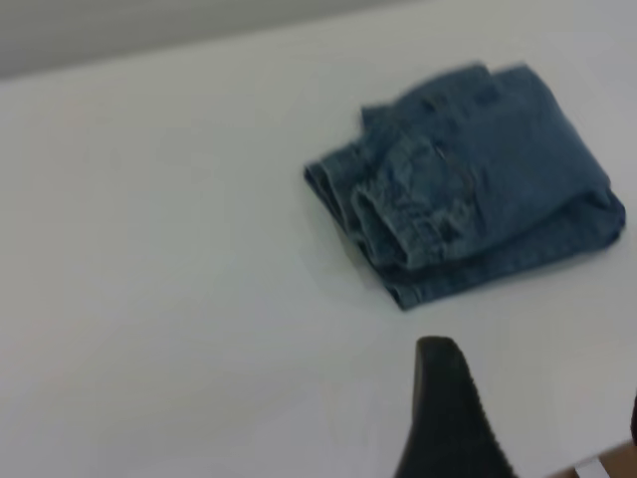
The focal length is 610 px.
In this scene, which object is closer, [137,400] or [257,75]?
[137,400]

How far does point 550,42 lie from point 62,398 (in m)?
0.70

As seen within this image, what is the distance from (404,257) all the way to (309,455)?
18.5cm

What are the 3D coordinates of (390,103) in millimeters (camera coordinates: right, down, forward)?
(76, -166, 711)

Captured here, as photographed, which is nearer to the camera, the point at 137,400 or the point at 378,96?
the point at 137,400

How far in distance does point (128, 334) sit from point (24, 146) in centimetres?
25.6

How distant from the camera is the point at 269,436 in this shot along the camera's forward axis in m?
0.49

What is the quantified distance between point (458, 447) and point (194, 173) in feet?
1.91

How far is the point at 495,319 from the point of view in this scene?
0.56m

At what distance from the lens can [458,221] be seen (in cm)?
54.0

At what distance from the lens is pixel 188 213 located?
607 millimetres

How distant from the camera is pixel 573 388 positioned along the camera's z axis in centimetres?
52.5

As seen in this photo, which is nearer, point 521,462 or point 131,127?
point 521,462

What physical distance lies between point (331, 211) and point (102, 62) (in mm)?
343

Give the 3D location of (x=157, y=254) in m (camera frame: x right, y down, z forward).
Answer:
(-0.158, 0.008, 0.578)

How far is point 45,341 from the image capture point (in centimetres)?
52.3

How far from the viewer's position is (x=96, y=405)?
0.49 meters

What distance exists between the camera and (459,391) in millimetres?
102

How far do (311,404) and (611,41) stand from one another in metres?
0.63

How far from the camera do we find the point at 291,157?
65.6cm

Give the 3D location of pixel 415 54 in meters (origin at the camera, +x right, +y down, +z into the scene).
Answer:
(0.113, -0.239, 0.766)
